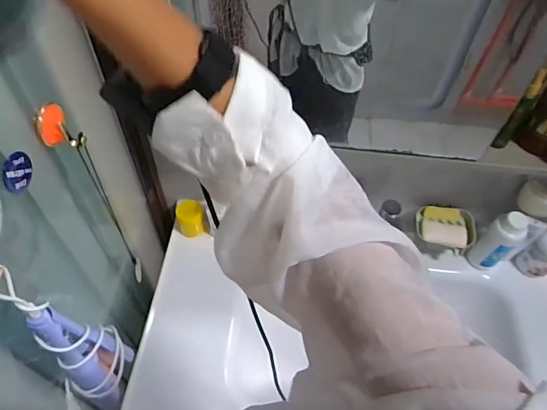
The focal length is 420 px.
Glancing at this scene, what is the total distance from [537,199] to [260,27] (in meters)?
0.844

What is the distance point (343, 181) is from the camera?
0.320 metres

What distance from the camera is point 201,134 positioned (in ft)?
0.864

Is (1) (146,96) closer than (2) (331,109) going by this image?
Yes

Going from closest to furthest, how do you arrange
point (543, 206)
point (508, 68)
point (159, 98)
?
point (159, 98) < point (543, 206) < point (508, 68)

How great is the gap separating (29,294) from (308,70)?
0.835 metres

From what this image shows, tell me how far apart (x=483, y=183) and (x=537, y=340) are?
46.4 centimetres

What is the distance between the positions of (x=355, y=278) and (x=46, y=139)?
0.457 m

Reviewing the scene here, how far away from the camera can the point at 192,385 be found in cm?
84.6

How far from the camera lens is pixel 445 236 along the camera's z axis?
94.8cm

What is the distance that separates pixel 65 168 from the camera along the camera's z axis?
1.997 feet

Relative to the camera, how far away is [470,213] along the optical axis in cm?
96.5

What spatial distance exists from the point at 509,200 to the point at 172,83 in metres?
0.839

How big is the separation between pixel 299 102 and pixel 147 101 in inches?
38.63

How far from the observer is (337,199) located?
0.306 m

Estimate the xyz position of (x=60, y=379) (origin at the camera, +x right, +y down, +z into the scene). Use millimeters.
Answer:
(-326, 266, 642)

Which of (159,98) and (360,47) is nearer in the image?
(159,98)

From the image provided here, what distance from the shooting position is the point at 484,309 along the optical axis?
1023 mm

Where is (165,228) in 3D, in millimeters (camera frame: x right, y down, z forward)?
(-270, 59, 1040)

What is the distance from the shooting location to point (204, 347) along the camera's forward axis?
34.31 inches

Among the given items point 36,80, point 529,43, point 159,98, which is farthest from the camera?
point 529,43

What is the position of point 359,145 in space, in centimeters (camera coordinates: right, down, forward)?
(48.1, -33.3, 233.4)
